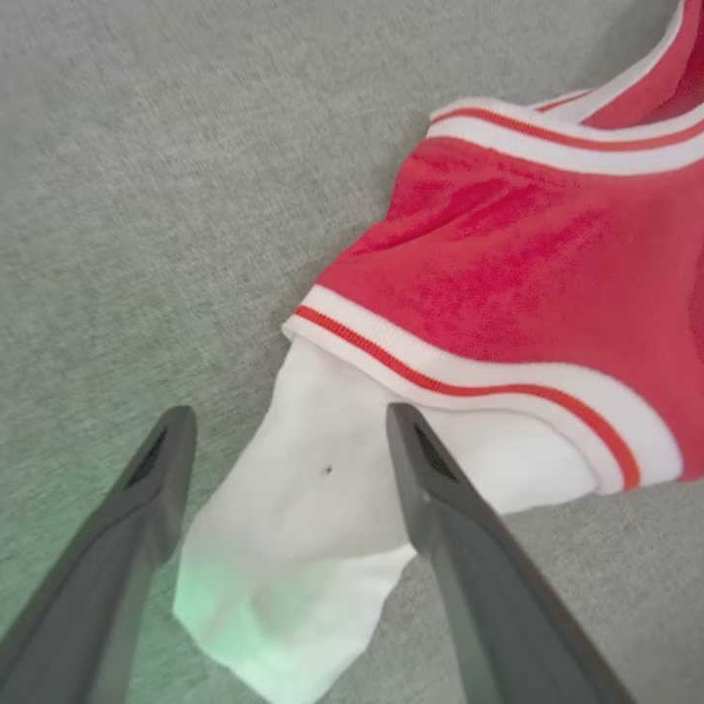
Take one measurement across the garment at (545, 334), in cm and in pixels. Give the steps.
True size ≈ 12.7 cm
Endpoints: (434, 113), (624, 489)
Size in pixels = √((624 - 434)² + (489 - 113)²) = 421 px
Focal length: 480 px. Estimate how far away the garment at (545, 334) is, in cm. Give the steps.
Distance = focal length × true size / size in pixels = 480 × 12.7 / 421 = 14.5 cm
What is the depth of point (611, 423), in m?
0.126
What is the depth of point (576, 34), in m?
0.210
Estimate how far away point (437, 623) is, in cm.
14.4
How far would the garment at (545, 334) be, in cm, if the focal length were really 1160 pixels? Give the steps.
Distance = focal length × true size / size in pixels = 1160 × 12.7 / 421 = 35.0 cm
